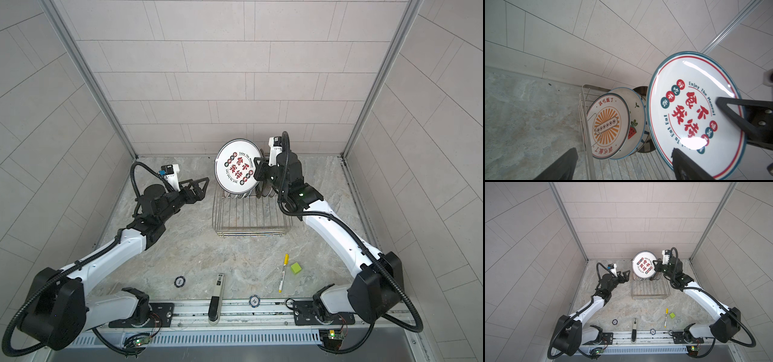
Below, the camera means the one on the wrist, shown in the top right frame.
Given the gripper's current pointing direction, how far ahead of the fingertips is the held plate @ (694, 112) in centimeters? Just the number.

8.9

Given the gripper's current pointing direction, how far ahead of the fingertips is the orange sunburst plate @ (608, 124) in centimeters? Just the number.

17.6

Determine the left-right offset of the orange sunburst plate @ (608, 124) from the fingertips. Give it in centimeters.

4.5 to the left

need to line the fingers up with the held plate @ (694, 112), which way, left or right?

right

